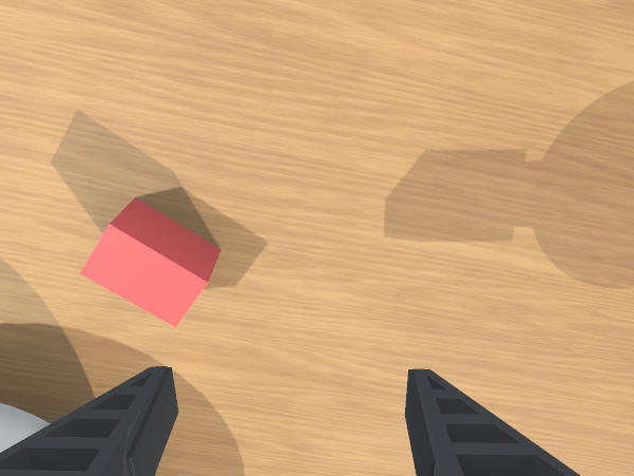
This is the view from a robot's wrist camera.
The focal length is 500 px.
When you look at this photo, can you tell me which of the two, point (608, 304) or point (502, 42), is positioned farther away from the camera that took it? Point (608, 304).
Measure how much further back point (44, 265) is relative to the block at (152, 262). (Unit: mm) 32mm.
Does the camera see point (397, 340) at a greater distance than point (321, 11)? Yes.
How far is point (400, 94) from me, looking through this camera (mm)? 183mm.
